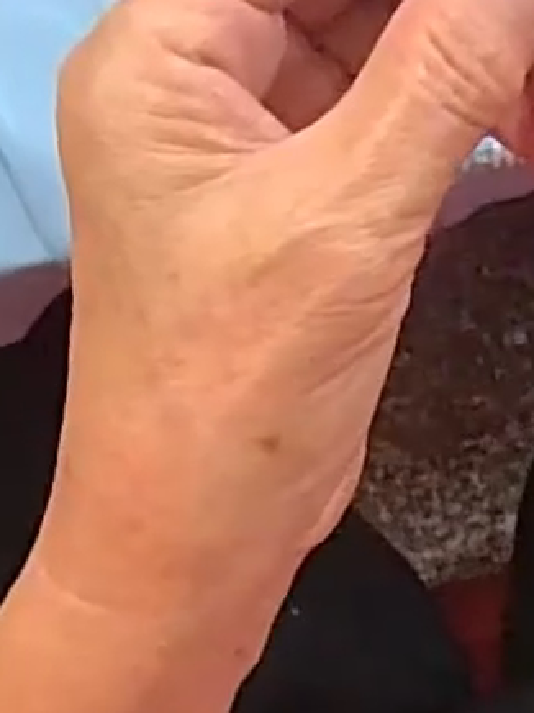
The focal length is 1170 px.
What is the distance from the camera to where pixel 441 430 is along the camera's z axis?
0.811 m

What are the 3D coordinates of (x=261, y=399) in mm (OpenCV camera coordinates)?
(-1, 6, 175)

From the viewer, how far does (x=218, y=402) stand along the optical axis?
0.176m

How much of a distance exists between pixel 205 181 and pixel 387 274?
0.031m

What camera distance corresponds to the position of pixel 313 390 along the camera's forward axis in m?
0.177

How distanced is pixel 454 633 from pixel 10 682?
0.318 m

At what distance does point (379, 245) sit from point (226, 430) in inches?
1.40

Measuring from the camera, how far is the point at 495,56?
0.571 feet

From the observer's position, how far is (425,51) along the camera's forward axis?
6.80 inches

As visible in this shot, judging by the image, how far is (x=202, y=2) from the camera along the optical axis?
0.179 meters

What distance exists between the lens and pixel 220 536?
0.603 feet

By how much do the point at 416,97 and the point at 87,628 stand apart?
9.8cm

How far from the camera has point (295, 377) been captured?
17.5 cm

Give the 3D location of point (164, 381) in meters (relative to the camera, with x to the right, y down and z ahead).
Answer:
(-0.015, 0.003, 0.178)

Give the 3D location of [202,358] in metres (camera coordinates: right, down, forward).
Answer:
(-0.010, 0.000, 0.176)

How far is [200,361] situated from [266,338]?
0.036 ft

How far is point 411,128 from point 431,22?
0.058ft

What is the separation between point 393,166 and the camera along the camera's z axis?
17.1 centimetres
